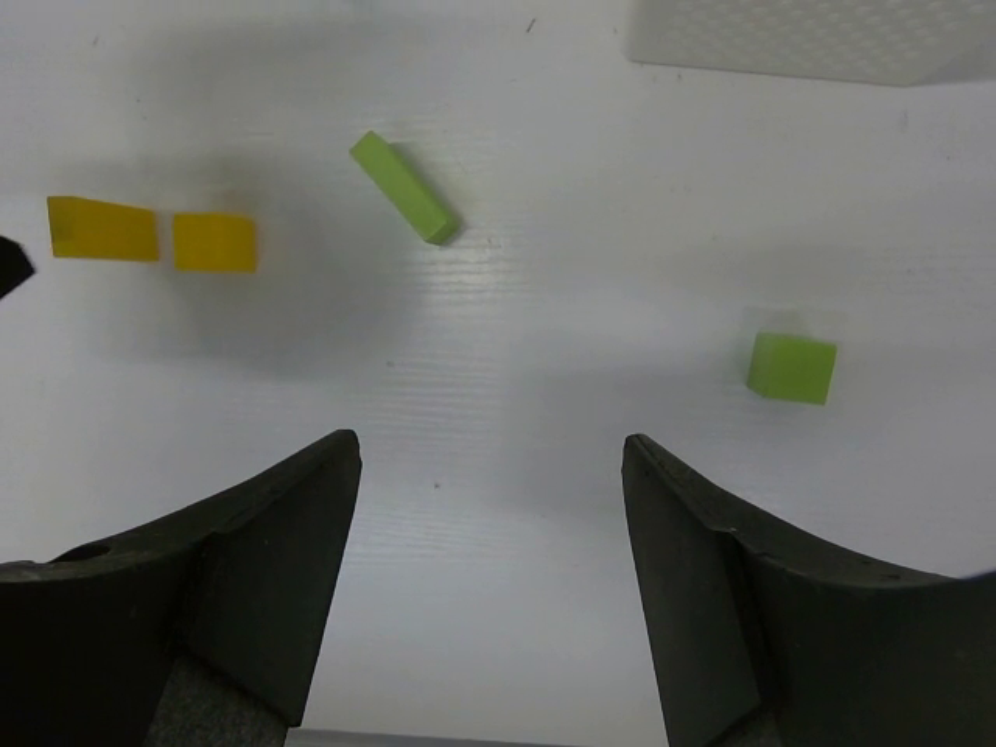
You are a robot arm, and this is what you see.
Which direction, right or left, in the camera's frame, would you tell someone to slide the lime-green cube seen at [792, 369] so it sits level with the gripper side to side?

Left

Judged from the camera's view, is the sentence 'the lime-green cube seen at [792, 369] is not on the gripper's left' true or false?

True

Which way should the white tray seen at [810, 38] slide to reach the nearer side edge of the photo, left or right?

Right

